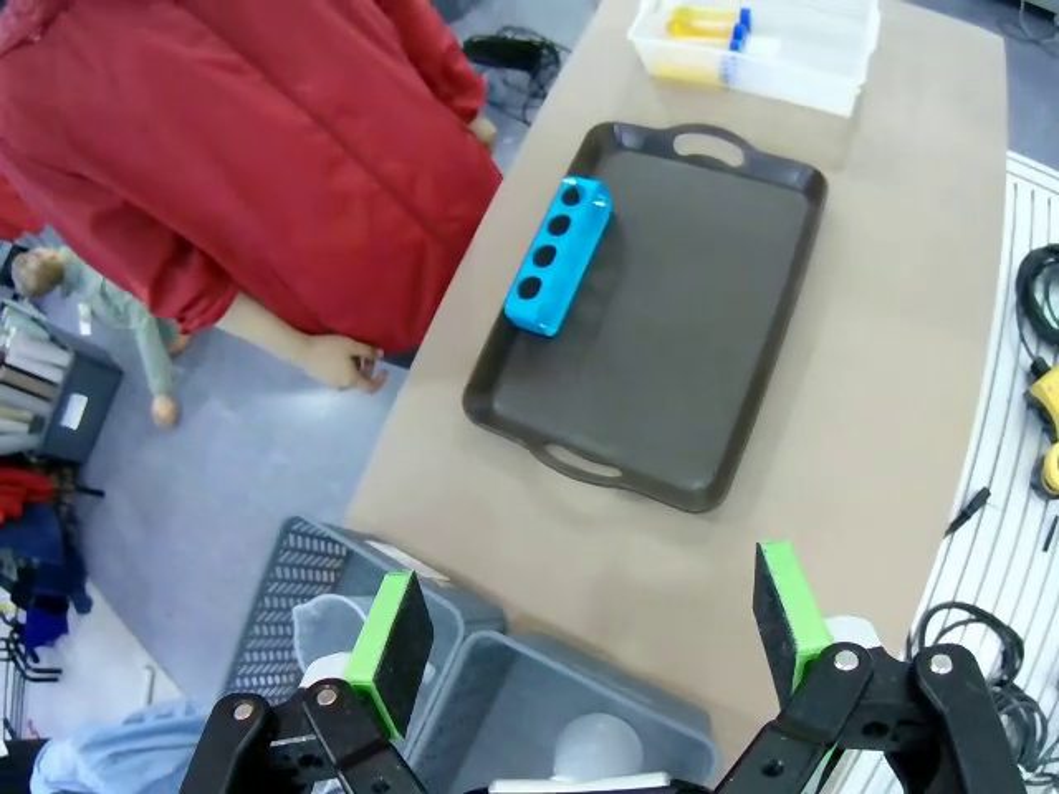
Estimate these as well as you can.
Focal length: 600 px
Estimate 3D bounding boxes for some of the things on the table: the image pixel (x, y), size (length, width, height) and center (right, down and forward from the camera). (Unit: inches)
- dark brown serving tray: [656, 376]; [16.5, 11.2, 0.7]; [5.2, -4.5, 24.0] in

